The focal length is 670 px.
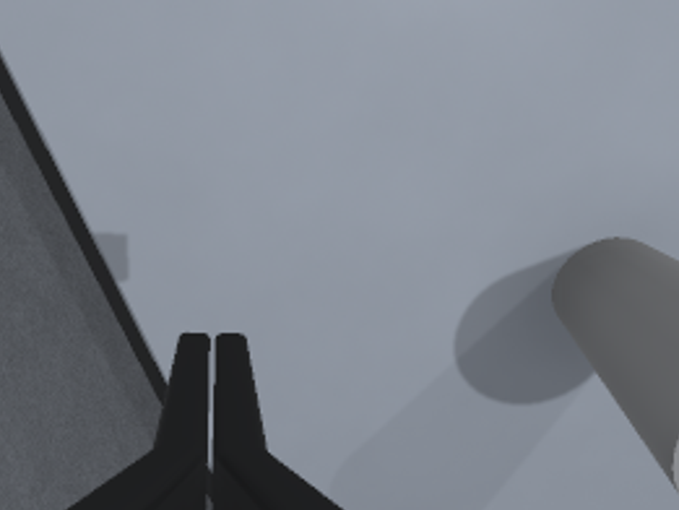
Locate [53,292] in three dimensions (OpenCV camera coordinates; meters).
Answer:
(-0.420, 0.056, 0.941)

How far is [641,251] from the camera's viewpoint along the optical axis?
1.024ft

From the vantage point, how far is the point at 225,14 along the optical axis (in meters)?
0.254

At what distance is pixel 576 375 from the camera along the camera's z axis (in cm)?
36.0

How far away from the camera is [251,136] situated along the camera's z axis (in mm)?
277

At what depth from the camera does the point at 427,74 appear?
11.03 inches

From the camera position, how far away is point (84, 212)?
0.278 m

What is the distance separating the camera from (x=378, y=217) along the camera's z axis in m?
0.304

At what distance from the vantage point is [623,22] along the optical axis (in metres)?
0.286

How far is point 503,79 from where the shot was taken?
0.287 metres
